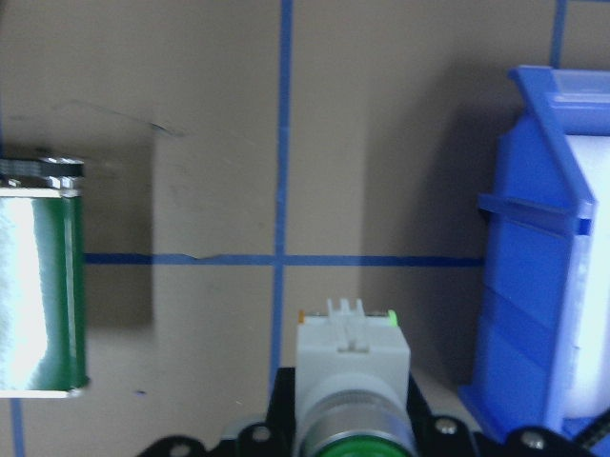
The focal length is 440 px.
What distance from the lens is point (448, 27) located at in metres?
0.373

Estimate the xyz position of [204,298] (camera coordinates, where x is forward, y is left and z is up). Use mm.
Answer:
(398, 94, -64)

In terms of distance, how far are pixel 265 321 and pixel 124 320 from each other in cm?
12.6

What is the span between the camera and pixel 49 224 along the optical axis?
31.1 cm

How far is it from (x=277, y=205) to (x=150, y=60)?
0.159m

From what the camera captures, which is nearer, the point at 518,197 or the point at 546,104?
the point at 546,104

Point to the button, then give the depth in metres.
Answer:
(352, 376), 0.131 metres

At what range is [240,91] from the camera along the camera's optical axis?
1.214 feet

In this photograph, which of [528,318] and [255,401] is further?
[255,401]

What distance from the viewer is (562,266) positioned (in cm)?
30.8

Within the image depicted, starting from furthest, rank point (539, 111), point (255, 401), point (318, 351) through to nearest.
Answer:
1. point (255, 401)
2. point (539, 111)
3. point (318, 351)

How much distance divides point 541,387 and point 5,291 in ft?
1.308

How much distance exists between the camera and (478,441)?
0.356 ft

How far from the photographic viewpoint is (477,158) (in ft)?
1.291

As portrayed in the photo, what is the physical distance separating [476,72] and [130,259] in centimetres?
34.2

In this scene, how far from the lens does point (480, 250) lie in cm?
40.8

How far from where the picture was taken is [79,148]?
0.369 m

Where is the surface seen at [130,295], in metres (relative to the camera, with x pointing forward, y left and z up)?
(0.393, 0.159, -0.060)
